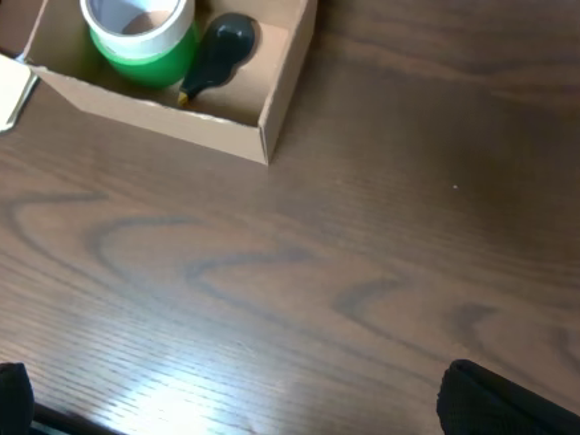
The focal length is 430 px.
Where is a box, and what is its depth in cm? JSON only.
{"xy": [57, 53], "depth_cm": 34.7}
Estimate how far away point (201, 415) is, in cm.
37.1
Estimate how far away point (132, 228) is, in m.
0.398
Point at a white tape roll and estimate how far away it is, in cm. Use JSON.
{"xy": [140, 47], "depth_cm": 31.2}
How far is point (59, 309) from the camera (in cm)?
39.8
